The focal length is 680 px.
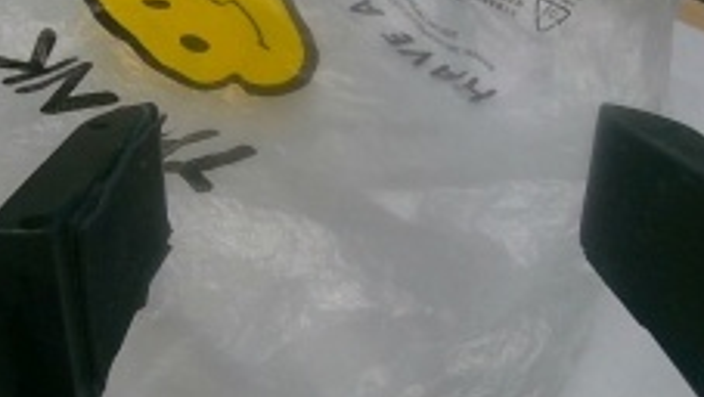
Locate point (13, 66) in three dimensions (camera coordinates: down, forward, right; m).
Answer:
(-0.051, 0.252, -0.131)

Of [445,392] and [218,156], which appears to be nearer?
[445,392]

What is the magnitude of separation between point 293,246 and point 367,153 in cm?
5.6

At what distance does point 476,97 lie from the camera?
0.28 m

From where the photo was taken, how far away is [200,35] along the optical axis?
0.27 metres

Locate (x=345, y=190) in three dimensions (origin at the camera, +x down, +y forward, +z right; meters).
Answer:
(-0.003, 0.241, -0.002)

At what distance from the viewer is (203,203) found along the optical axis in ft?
0.73

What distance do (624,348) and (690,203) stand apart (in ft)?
0.48

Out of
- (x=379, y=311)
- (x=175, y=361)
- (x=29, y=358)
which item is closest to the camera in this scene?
(x=29, y=358)

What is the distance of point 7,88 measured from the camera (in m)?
0.24

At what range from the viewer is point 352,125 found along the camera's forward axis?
26.7 cm

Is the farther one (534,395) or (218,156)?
(218,156)

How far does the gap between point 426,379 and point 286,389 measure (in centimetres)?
3.9

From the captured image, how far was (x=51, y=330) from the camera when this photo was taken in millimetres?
70

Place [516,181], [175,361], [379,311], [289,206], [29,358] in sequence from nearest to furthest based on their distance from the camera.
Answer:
1. [29,358]
2. [175,361]
3. [379,311]
4. [289,206]
5. [516,181]

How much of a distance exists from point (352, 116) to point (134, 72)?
8.9 centimetres

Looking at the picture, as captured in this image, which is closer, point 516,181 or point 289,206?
point 289,206

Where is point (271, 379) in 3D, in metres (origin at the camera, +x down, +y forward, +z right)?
(0.048, 0.184, -0.022)

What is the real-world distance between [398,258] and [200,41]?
12.2 centimetres

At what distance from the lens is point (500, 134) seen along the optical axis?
27.6 centimetres

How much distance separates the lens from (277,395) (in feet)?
0.60

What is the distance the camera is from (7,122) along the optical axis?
0.23 m

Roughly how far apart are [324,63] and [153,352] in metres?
0.15
